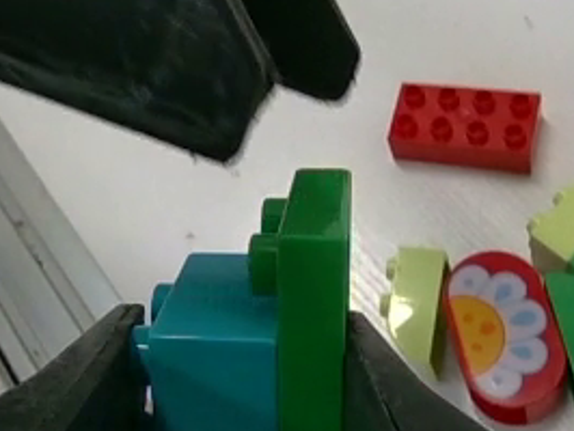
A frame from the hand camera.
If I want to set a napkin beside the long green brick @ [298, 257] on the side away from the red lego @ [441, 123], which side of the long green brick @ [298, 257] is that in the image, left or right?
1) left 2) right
1
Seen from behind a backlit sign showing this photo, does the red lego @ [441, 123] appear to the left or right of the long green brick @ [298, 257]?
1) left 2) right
1
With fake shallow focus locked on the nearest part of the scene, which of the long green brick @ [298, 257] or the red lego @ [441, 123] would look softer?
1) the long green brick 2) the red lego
2
